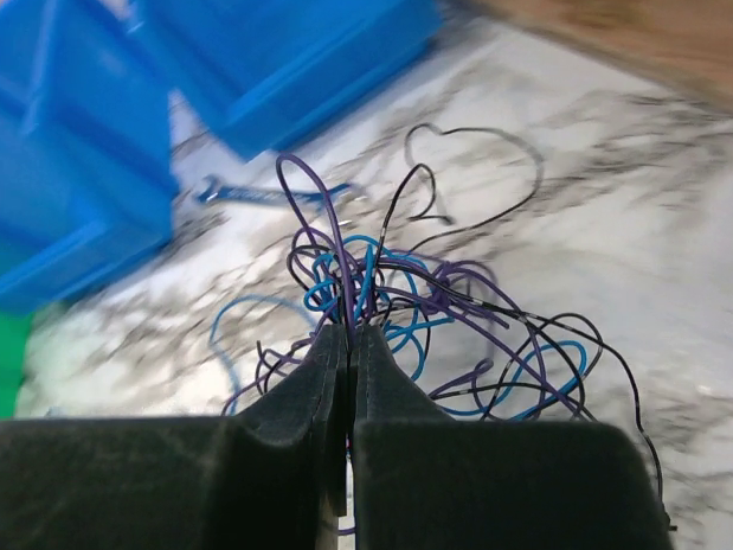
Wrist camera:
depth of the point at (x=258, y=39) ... 39 centimetres
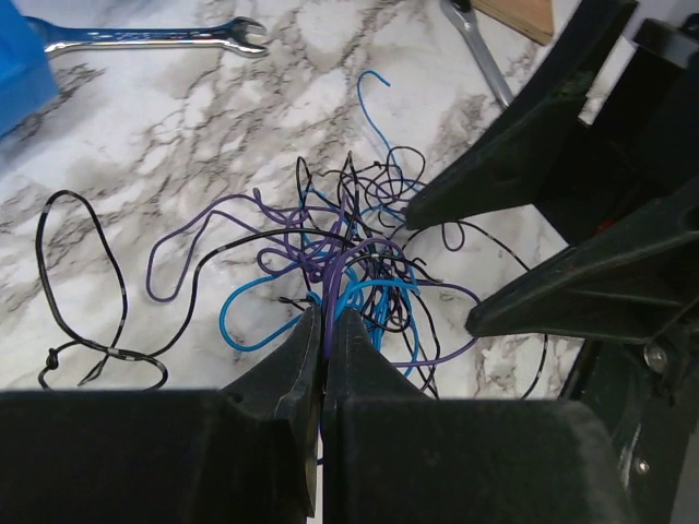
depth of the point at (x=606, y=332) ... 17 centimetres
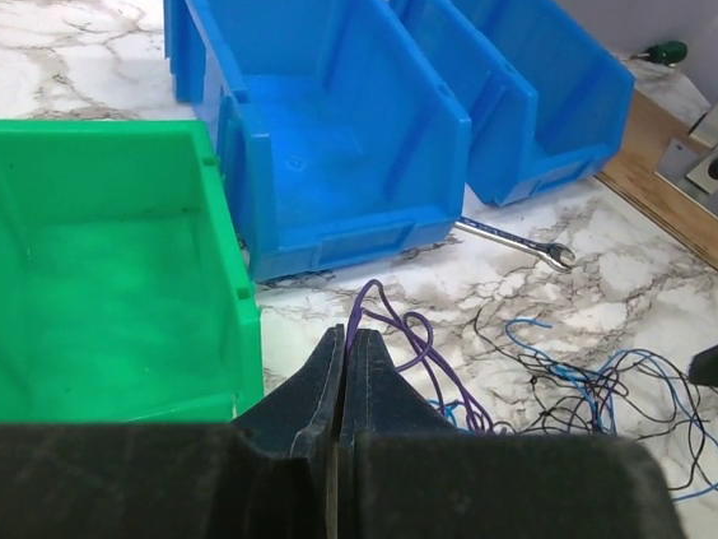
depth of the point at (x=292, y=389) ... 10 centimetres
